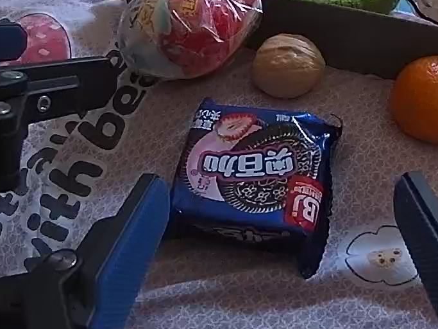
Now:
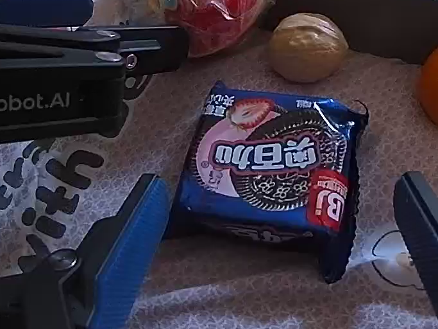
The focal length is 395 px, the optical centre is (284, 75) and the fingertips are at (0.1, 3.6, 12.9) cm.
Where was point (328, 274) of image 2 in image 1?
[304, 269]
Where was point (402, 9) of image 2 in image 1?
[376, 29]
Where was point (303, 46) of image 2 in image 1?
[283, 65]
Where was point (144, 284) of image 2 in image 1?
[143, 284]
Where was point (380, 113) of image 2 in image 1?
[355, 125]
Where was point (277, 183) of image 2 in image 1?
[259, 188]
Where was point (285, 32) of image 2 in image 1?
[266, 52]
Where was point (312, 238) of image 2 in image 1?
[289, 237]
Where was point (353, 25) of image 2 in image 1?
[330, 44]
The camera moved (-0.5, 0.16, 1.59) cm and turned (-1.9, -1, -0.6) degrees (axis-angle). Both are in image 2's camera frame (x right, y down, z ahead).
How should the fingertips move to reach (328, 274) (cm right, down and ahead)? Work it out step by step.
In image 1: (304, 269)
Lens distortion: large, but it has little effect on this depth
Without the rotation = (304, 269) rotated by (1.9, 1, 0.6) degrees = (309, 253)
Parallax in y = 253 - 274 = -21 px
Pixels from centre = 253 - 75 = 178 px
Depth = (focal length * move down - pixels from centre * move ahead) / parallax = (395 * 0.16 - 178 * 1.59) / (-21) = (63.2 - 283.02) / (-21) = -219.82 / (-21) = 10.5 cm
Right of the camera: about 1.3 cm
Down from the camera: about 5.8 cm
Offset = (right, down, depth) - fingertips = (1.3, 5.8, 10.5) - (0.1, 3.6, 12.9) = (1.2, 2.2, -2.4) cm
Between the fingers? maybe
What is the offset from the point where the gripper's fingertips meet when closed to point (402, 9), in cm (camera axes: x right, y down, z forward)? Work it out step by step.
In image 1: (376, 29)
Lens distortion: too large to triangulate
Depth by eye: about 16.8 cm
Right of the camera: about 5.2 cm
Down from the camera: about -2.9 cm
Offset = (right, down, depth) - fingertips = (5.2, -2.9, 16.8) - (0.1, 3.6, 12.9) = (5.1, -6.5, 3.9) cm
Between the fingers? no
